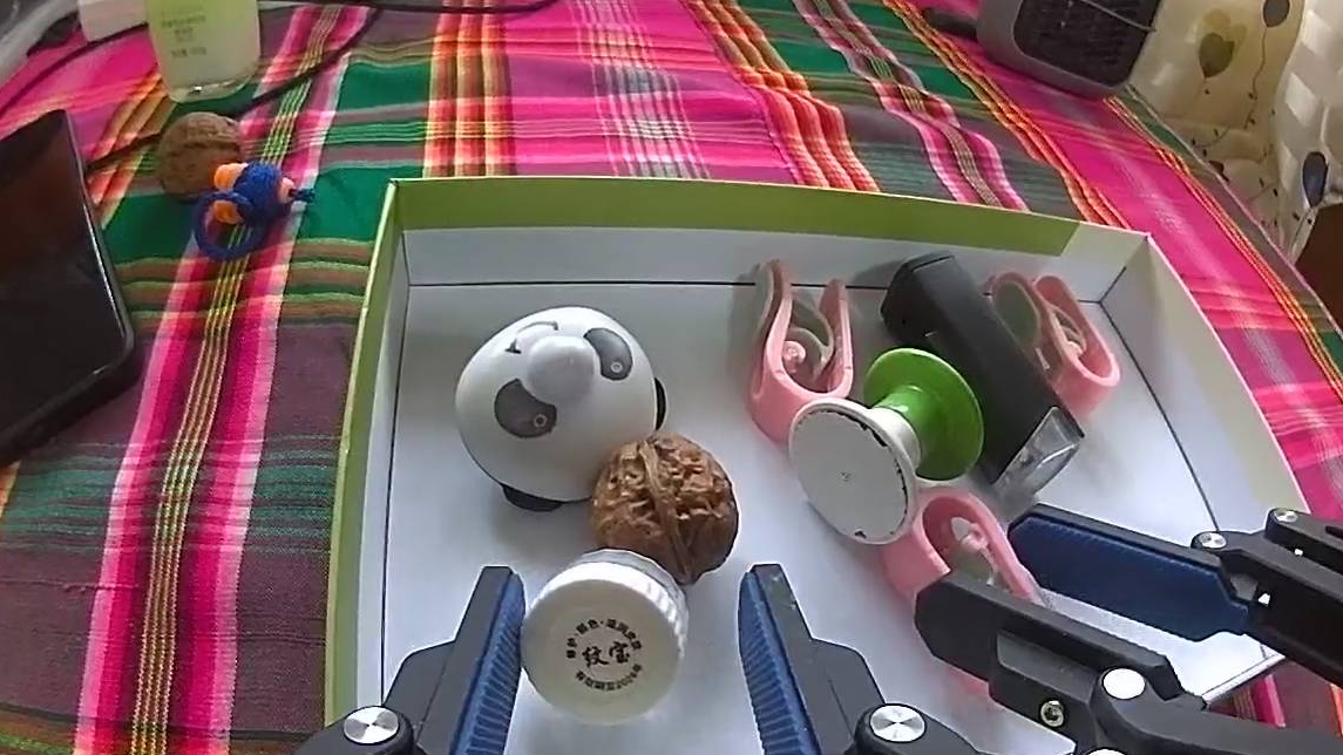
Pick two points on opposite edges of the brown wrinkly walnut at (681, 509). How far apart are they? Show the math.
Physical size ≈ 2.9 cm
Endpoints: (599, 473), (737, 535)
Size in pixels = √((737 - 599)² + (535 - 473)²) = 151 px
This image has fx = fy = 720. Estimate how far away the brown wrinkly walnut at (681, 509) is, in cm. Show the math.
Distance from the camera = focal length × physical size / size in pixels = 720 × 2.9 / 151 = 13.8 cm
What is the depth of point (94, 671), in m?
0.114
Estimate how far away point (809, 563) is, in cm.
15.1
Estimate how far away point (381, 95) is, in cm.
24.3
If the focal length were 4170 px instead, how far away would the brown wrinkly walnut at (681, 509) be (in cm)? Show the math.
Distance from the camera = focal length × physical size / size in pixels = 4170 × 2.9 / 151 = 80.1 cm
